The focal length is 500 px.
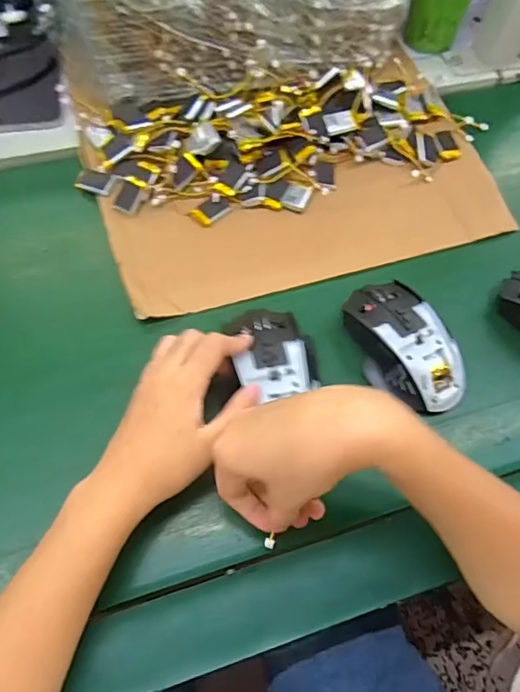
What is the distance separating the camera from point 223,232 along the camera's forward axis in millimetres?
463

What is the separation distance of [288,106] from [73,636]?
0.474 meters

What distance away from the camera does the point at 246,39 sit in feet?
1.610

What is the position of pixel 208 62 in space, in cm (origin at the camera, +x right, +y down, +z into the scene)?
(-5.0, -27.3, 51.2)

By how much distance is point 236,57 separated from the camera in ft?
1.676

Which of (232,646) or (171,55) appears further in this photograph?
(171,55)

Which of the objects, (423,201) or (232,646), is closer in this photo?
(232,646)

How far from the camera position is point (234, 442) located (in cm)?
27.3

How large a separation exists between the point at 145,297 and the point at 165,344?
7.5cm

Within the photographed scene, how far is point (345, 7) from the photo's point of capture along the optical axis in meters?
0.488

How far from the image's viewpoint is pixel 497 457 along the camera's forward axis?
37.4 centimetres

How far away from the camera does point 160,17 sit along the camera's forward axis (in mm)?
451

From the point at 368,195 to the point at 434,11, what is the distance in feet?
0.812

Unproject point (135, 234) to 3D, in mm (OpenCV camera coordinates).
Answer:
(-109, -96, 449)

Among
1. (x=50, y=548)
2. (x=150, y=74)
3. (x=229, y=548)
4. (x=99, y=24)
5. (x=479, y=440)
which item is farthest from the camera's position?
(x=150, y=74)

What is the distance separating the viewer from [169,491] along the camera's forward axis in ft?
0.998

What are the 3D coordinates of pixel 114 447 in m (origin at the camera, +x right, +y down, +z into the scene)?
(-0.093, 0.066, 0.315)

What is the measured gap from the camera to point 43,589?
267mm

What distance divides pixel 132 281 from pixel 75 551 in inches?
8.87

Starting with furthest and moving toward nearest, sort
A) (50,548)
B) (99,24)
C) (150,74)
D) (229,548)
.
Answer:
1. (150,74)
2. (99,24)
3. (229,548)
4. (50,548)

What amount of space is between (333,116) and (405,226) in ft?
0.417

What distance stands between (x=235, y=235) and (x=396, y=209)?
0.158 metres
